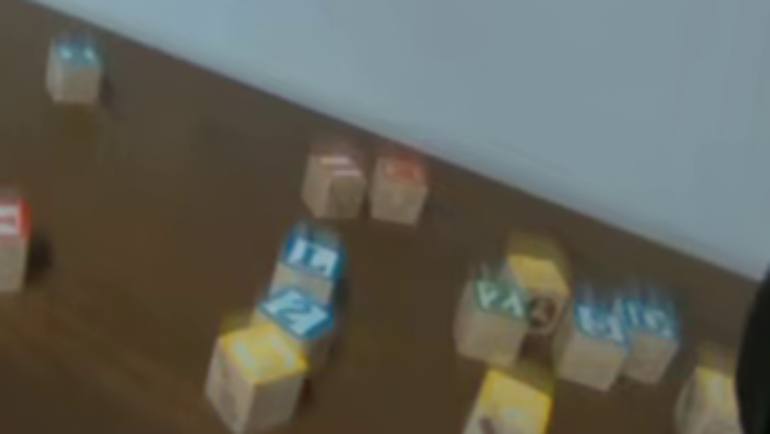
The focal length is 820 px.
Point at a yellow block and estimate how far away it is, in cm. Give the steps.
Pixel: (515, 400)
Edge pixels: (483, 389), (547, 416)
Apparent size = sqrt((547 - 483)^2 + (416 - 389)^2) = 69 px
Real size ≈ 3.0 cm
Distance = focal length * real size / apparent size = 820 * 3.0 / 69 = 35.7 cm
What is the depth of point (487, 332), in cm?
41.7
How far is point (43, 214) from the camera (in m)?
0.44
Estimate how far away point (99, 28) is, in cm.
68.0
